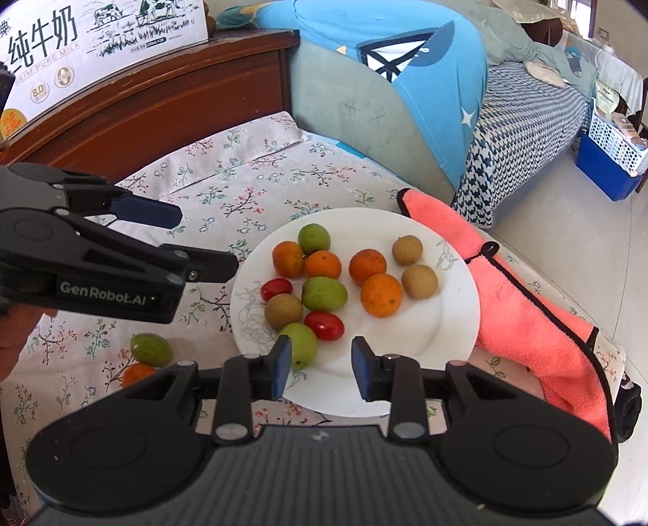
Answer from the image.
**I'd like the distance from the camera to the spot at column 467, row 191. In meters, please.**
0.418 meters, roughly.

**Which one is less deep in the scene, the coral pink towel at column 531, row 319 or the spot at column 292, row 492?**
The spot at column 292, row 492, by the look of it.

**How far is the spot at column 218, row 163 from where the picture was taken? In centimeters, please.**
It's 40.0 centimeters away.

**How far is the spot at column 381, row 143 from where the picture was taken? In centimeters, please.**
It's about 38.3 centimeters away.

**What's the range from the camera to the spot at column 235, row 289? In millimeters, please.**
I'd estimate 249 millimeters.

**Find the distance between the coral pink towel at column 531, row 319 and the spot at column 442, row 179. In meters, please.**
Looks like 0.224 meters.

